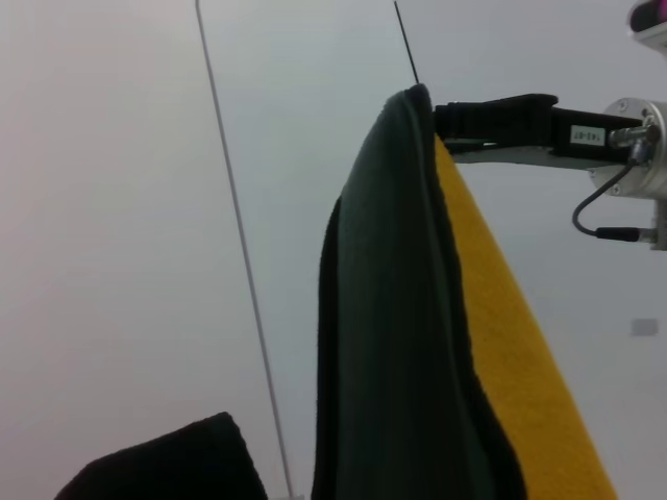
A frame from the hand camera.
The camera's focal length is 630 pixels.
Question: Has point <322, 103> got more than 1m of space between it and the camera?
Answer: Nope

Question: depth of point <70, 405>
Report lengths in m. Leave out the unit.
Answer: 0.485

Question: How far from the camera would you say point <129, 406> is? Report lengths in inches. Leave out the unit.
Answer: 20.2

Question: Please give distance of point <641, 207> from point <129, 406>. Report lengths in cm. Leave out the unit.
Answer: 61.5

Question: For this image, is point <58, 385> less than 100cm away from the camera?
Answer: Yep

